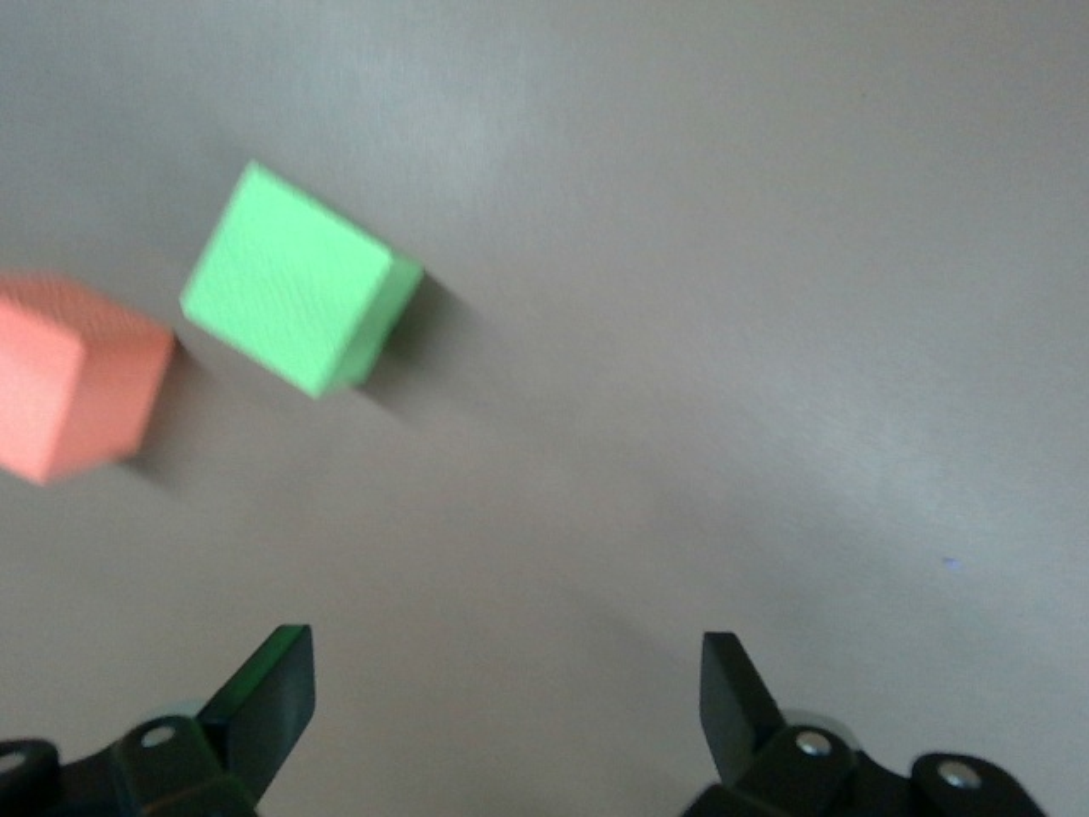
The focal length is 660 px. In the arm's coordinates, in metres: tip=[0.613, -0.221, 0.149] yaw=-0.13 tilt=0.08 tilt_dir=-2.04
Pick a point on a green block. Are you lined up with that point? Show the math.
Green block: at (290, 285)
Going straight down, the gripper lands at: (536, 494)
Error right in the picture ~ -0.086 m
Error up in the picture ~ 0.098 m
Picture right, in the arm's axes = (cos(yaw), sin(yaw)) = (cos(-0.13), sin(-0.13)) = (0.992, -0.130)
Picture up, in the arm's axes = (-sin(yaw), cos(yaw)) = (0.130, 0.992)
Move = error right * picture right + error up * picture up = -0.086 * (0.992, -0.130) + 0.098 * (0.130, 0.992) = (-0.073, 0.108) m
Goal = tip + move = (0.613, -0.221) + (-0.073, 0.108) = (0.540, -0.113) m
Distance to move = sqrt((-0.073)**2 + 0.108**2) = 0.130 m
Lined up (within 0.02 m)? 0.130 >= 0.02, so no
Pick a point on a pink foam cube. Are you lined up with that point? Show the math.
Pink foam cube: at (85, 358)
Going straight down, the gripper lands at: (536, 494)
Error right in the picture ~ -0.172 m
Error up in the picture ~ 0.072 m
Picture right, in the arm's axes = (cos(yaw), sin(yaw)) = (cos(-0.13), sin(-0.13)) = (0.992, -0.130)
Picture up, in the arm's axes = (-sin(yaw), cos(yaw)) = (0.130, 0.992)
Move = error right * picture right + error up * picture up = -0.172 * (0.992, -0.130) + 0.072 * (0.130, 0.992) = (-0.161, 0.094) m
Goal = tip + move = (0.613, -0.221) + (-0.161, 0.094) = (0.452, -0.127) m
Distance to move = sqrt((-0.161)**2 + 0.094**2) = 0.186 m
Lined up (within 0.02 m)? 0.186 >= 0.02, so no
